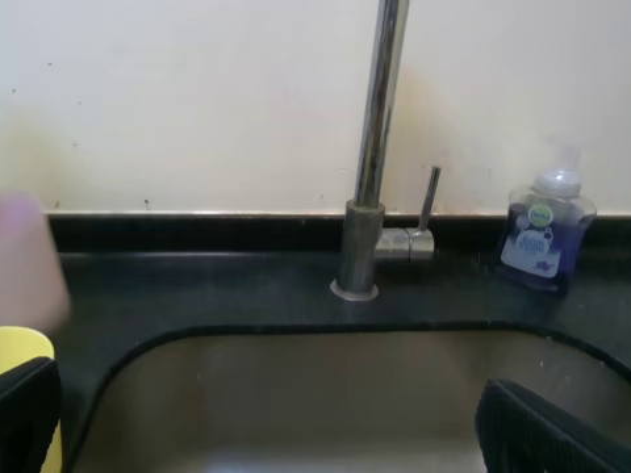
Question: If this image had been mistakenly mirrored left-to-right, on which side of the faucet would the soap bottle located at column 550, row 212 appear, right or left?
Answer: left

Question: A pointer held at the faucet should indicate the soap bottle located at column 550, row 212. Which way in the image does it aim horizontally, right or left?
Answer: right

